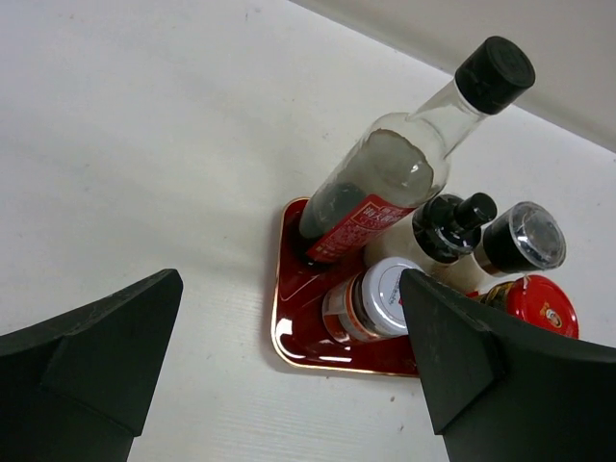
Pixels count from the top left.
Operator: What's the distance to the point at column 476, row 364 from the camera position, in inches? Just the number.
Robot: 3.4
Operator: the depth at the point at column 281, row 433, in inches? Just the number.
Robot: 12.5
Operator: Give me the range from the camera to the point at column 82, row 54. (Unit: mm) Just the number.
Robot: 379
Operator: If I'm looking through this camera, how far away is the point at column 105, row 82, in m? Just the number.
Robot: 0.377
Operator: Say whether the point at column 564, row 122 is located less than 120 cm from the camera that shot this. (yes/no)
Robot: Yes.
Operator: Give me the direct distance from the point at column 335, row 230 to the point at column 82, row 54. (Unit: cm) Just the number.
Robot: 32.0
